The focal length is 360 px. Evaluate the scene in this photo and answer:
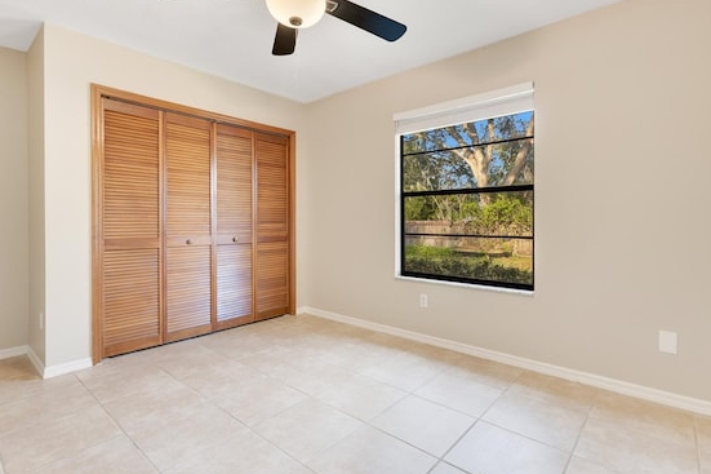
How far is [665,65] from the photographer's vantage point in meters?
2.16

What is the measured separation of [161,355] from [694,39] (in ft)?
13.8

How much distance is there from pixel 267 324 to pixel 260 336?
395mm

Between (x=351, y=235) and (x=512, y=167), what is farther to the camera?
(x=351, y=235)

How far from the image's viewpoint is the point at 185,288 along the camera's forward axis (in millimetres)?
3345

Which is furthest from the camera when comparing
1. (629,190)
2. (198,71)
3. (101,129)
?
(198,71)

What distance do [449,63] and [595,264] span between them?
76.6 inches

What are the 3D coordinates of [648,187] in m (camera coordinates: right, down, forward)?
(1.80, -0.30, 2.24)

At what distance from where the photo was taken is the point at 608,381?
7.86 ft

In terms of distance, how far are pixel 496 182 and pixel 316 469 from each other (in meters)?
2.40

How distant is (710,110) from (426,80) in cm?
193

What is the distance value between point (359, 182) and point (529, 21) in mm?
1981

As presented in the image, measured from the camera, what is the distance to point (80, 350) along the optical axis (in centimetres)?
273

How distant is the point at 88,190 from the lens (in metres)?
2.74

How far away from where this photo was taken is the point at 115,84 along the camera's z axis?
112 inches

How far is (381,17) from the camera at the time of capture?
193 centimetres

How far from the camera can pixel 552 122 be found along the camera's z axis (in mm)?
2577

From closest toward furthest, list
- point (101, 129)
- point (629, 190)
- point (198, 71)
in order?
point (629, 190), point (101, 129), point (198, 71)

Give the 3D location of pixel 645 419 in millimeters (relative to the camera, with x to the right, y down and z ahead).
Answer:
(1607, 1006, 2048)

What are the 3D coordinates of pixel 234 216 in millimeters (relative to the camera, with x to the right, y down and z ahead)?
(-1243, -214, 3699)

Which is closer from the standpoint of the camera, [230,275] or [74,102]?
[74,102]

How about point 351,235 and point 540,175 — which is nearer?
point 540,175

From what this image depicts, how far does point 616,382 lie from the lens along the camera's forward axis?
2.37 metres
